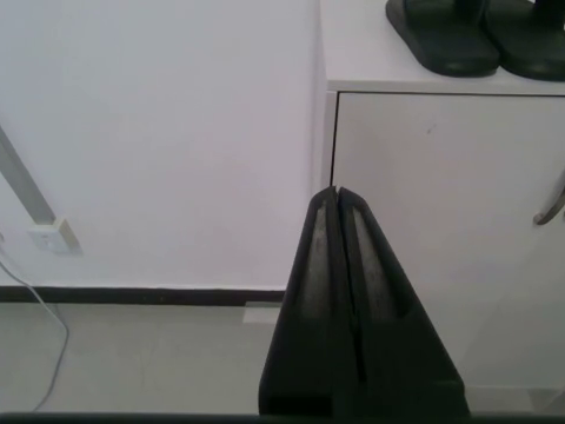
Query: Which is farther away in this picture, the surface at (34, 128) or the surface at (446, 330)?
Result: surface at (34, 128)
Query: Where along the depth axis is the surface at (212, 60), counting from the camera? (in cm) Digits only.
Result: 54.2
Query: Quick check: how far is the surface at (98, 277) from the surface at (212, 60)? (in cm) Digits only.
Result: 58.2
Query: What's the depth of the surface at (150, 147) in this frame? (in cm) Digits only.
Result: 64.0
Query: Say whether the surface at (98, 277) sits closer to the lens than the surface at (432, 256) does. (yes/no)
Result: No.
